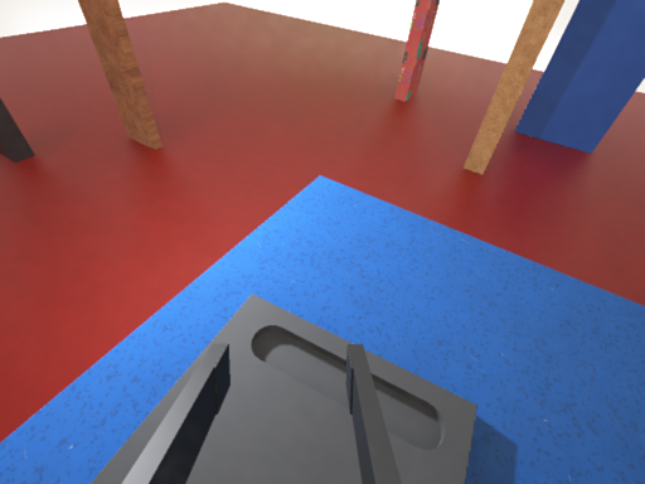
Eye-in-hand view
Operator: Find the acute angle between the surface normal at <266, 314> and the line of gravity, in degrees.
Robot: around 0°
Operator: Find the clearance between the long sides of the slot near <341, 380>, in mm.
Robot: around 31 millimeters
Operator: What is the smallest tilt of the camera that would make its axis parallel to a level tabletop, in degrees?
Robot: around 44°
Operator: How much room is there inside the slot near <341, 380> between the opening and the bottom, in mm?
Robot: around 9 millimeters
